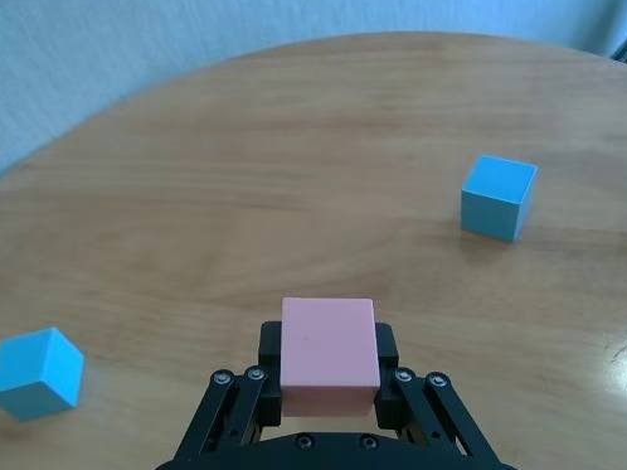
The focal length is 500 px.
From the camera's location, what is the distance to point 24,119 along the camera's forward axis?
1.344 ft

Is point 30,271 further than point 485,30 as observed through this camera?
No

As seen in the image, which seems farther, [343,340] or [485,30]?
[485,30]

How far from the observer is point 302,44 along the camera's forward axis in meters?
0.465

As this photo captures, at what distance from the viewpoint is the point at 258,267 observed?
0.288 metres

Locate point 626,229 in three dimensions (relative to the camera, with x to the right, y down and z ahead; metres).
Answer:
(0.162, -0.003, 0.260)

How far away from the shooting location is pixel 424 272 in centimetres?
26.5

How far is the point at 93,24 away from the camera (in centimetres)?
41.8

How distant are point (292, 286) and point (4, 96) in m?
0.306

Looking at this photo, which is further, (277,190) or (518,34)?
(518,34)

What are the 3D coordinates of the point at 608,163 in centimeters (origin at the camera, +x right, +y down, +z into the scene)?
(17.4, -4.2, 29.3)

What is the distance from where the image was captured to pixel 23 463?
0.233 metres

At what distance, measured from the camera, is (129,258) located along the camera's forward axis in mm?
313

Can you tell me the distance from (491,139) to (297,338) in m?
0.231

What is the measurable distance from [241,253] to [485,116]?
19.3 cm

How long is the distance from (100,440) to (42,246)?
16.3cm

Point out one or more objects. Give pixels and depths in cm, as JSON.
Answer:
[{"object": "pink block", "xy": [329, 355], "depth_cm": 15.0}]

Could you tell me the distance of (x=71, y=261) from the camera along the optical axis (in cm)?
32.1
